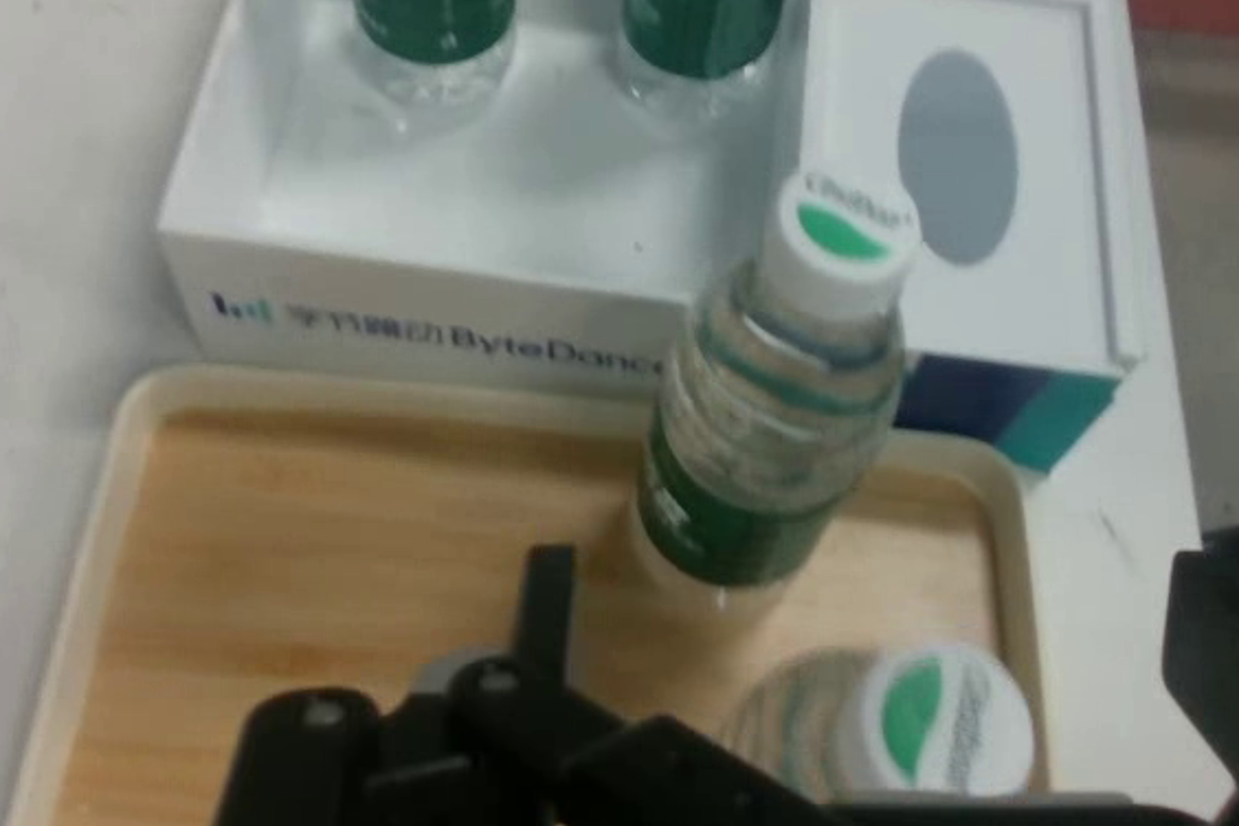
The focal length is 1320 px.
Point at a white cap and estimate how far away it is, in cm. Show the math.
Pixel: (840, 249)
Edge pixels: (764, 237), (912, 260)
Apparent size = √((912 − 764)² + (260 − 237)²) = 150 px
Real size ≈ 3.1 cm
Distance = focal length × real size / apparent size = 1320 × 3.1 / 150 = 27.3 cm
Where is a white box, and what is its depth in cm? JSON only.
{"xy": [526, 247], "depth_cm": 48.4}
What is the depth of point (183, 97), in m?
0.505
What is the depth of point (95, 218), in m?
0.477
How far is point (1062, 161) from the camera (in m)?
0.442
